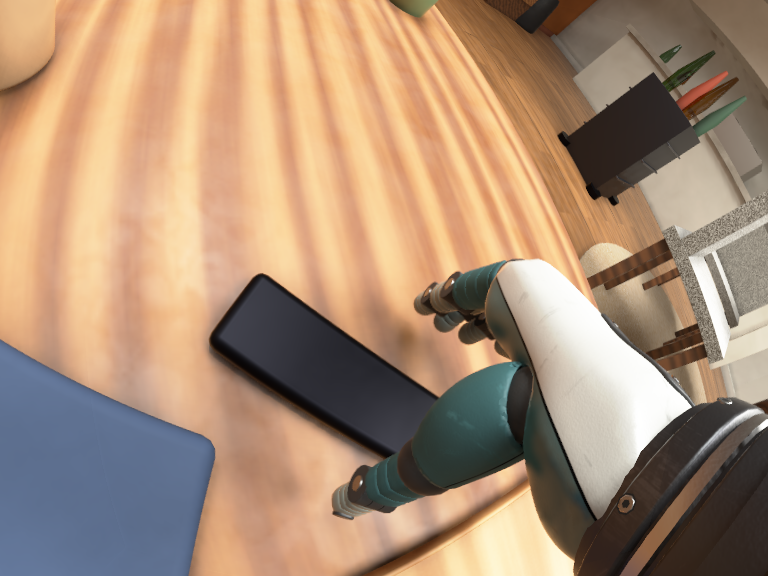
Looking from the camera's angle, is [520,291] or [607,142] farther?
[607,142]

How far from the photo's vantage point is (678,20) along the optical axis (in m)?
2.582

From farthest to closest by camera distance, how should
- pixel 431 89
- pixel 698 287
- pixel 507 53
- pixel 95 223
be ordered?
1. pixel 507 53
2. pixel 698 287
3. pixel 431 89
4. pixel 95 223

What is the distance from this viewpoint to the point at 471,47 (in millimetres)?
1898

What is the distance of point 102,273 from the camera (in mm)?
156

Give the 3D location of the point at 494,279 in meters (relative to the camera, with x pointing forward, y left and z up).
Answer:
(0.135, -0.040, 0.003)

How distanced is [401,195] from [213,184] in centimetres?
14.3

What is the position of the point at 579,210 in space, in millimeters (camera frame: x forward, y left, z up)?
(1695, -964, 382)

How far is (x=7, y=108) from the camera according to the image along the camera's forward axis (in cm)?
14.1

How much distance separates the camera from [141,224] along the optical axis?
177mm

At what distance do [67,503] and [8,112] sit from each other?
234mm

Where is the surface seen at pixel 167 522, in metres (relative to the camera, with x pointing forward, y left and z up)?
(0.113, 0.084, -0.091)

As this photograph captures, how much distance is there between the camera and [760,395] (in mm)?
2377

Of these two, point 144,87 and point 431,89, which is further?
point 431,89

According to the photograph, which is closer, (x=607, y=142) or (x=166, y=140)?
(x=166, y=140)

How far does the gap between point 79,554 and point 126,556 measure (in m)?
0.020

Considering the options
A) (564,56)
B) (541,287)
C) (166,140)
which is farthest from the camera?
(564,56)

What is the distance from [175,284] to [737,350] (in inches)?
144.14

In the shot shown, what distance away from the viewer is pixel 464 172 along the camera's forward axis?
0.356m

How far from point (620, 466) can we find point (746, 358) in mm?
4379

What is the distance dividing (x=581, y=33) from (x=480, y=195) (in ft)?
16.762

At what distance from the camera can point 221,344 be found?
0.167 meters

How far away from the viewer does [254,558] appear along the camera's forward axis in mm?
143
